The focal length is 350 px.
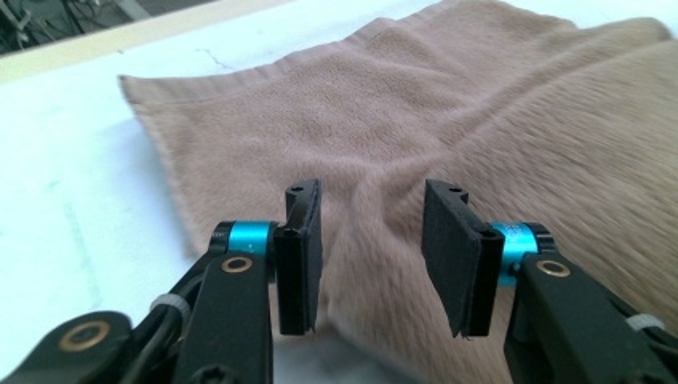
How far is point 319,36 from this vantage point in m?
0.299

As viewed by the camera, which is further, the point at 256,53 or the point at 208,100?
the point at 256,53

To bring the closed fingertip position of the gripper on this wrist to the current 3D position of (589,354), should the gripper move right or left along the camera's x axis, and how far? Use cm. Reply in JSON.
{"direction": "right", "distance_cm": 2.6}

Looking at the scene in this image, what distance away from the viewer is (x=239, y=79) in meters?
0.257

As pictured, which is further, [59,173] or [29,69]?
[29,69]

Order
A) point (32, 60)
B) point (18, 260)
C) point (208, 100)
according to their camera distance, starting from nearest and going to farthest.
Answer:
point (18, 260)
point (208, 100)
point (32, 60)

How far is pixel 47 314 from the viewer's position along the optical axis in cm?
15.2

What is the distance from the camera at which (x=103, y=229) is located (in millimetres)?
178

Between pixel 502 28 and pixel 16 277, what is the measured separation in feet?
1.288

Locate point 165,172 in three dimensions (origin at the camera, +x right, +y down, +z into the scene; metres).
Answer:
(-0.101, -0.011, 0.202)

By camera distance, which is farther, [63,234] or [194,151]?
[194,151]

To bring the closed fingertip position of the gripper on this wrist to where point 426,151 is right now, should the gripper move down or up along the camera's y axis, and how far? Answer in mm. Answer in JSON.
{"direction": "up", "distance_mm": 31}

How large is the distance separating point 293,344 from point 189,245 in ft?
0.239

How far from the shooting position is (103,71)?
258 mm

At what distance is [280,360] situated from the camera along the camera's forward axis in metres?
0.144

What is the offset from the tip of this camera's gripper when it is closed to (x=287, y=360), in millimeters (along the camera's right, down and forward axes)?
(-32, 64, 32)

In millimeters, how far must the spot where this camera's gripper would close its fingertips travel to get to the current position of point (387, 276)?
38

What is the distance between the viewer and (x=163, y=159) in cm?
20.8

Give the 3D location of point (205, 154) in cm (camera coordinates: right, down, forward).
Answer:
(-8.1, -2.2, 21.1)

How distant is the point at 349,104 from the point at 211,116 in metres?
0.094

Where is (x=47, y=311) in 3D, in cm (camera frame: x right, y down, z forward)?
(-12.9, 5.4, 15.3)

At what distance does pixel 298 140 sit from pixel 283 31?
0.136 m

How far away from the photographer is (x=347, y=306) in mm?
142

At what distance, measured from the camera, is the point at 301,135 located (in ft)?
0.734

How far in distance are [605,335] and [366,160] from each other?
6.47 inches

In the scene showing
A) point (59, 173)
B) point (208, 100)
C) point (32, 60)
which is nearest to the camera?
point (59, 173)

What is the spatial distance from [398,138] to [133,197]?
0.161m
